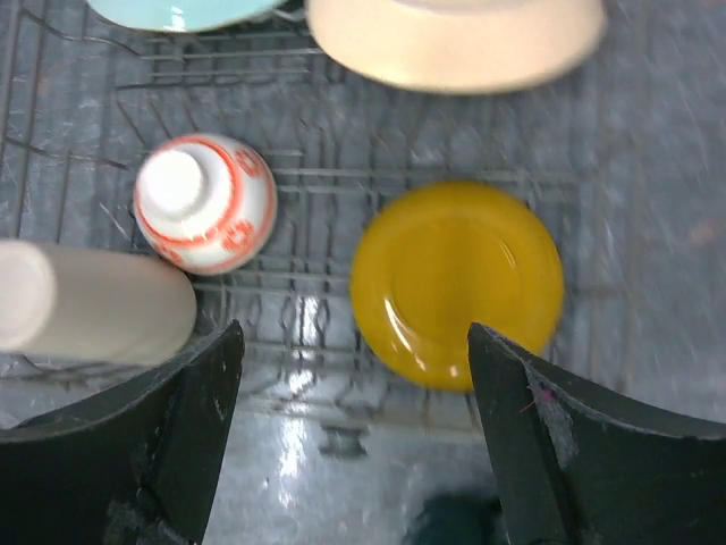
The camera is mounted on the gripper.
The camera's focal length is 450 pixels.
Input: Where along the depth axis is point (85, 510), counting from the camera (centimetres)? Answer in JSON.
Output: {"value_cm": 6.5}
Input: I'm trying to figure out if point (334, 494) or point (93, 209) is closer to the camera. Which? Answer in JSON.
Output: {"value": "point (334, 494)"}
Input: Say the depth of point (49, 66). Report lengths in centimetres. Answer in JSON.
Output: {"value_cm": 41.9}
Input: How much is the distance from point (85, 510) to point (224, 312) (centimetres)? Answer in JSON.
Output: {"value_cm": 30.9}
